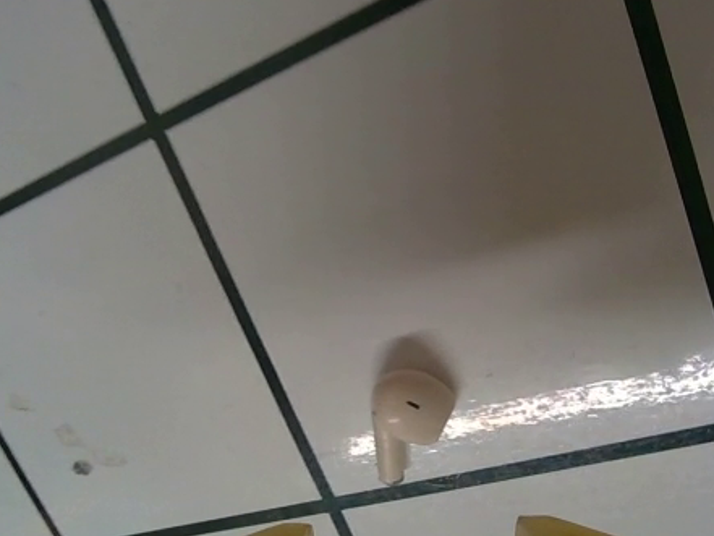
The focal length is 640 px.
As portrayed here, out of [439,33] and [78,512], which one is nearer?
[439,33]

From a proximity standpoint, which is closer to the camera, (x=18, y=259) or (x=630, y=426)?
(x=630, y=426)

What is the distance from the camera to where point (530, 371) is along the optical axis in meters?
0.133

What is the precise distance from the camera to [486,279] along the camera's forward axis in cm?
13.1

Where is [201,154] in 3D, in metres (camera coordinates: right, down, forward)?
(-0.034, -0.025, 0.146)

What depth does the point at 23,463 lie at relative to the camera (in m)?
0.196

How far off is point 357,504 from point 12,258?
4.36 inches

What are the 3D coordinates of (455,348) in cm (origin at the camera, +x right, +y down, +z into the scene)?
(2.2, 1.8, 13.7)

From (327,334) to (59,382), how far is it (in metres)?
0.085

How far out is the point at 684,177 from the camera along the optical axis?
11.3 centimetres

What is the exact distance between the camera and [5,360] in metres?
0.186

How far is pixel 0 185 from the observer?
0.552 feet

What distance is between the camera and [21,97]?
0.520 feet

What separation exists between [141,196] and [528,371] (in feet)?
0.319

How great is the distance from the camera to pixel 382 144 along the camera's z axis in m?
0.131

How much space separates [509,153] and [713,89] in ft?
0.119

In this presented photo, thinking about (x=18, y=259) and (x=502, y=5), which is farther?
(x=18, y=259)
